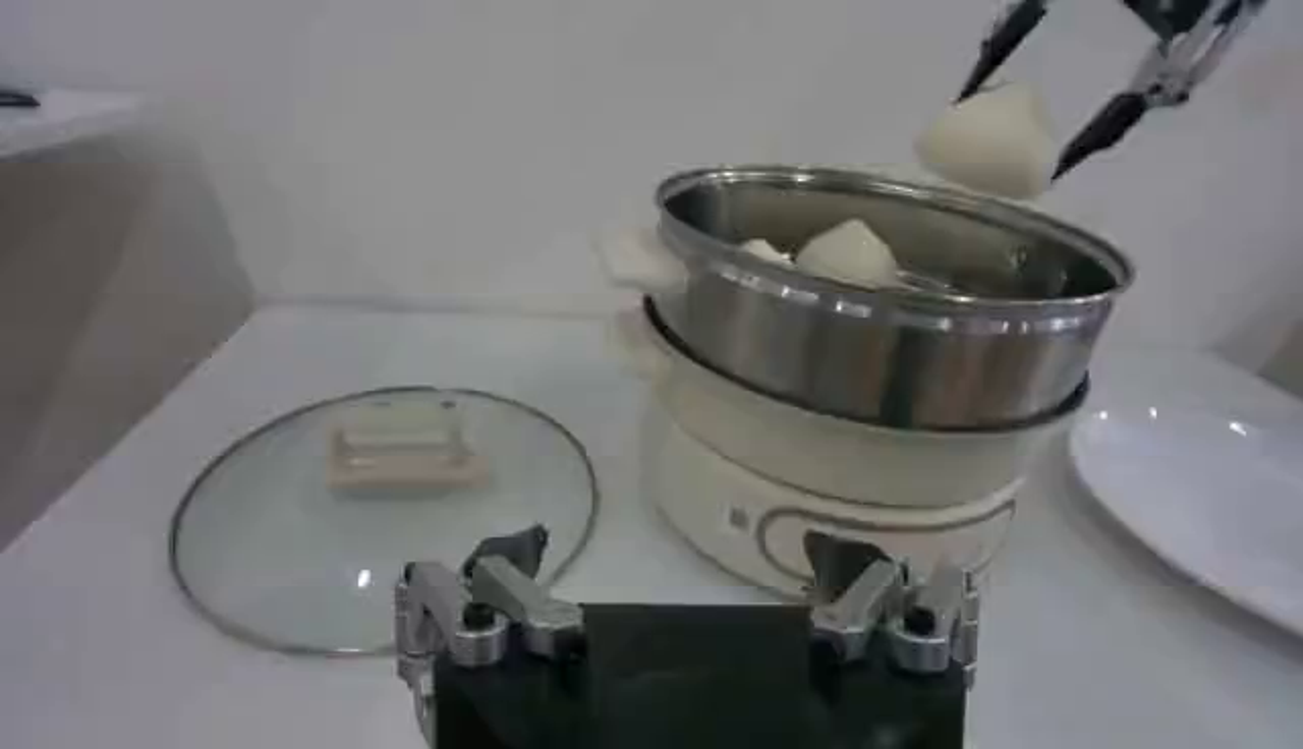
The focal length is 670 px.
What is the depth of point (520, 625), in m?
0.129
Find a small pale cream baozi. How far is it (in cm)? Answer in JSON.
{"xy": [984, 147], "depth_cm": 34.5}
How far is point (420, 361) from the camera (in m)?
0.671
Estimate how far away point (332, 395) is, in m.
0.608
